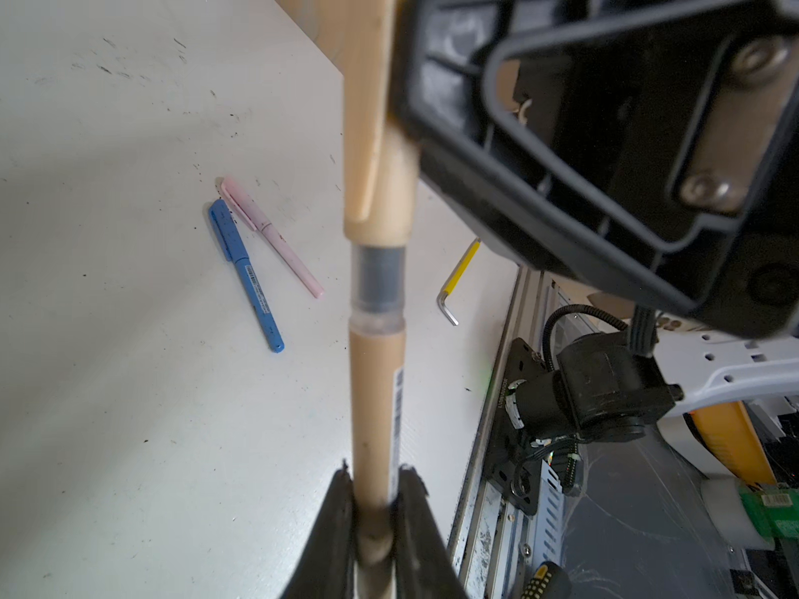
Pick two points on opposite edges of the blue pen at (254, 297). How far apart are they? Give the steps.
Real span ≈ 13.6 cm
Edge pixels: (214, 202), (278, 352)
Span in the image = √((278 − 214)² + (352 − 202)²) = 163 px
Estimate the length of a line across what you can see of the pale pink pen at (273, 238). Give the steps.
Real span ≈ 13.6 cm
Edge pixels: (222, 180), (322, 294)
Span in the image = √((322 − 222)² + (294 − 180)²) = 152 px
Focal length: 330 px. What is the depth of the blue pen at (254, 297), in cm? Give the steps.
Depth = focal length × real span / span in the image = 330 × 13.6 / 163 = 27.5 cm
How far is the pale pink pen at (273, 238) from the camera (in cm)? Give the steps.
Depth = focal length × real span / span in the image = 330 × 13.6 / 152 = 29.5 cm
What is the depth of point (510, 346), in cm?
46.0
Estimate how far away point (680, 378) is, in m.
0.28
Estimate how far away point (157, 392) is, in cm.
22.0
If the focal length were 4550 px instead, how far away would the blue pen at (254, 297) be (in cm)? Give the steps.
Depth = focal length × real span / span in the image = 4550 × 13.6 / 163 = 379.6 cm
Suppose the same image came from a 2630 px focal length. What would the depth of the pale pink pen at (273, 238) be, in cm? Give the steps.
Depth = focal length × real span / span in the image = 2630 × 13.6 / 152 = 235.3 cm
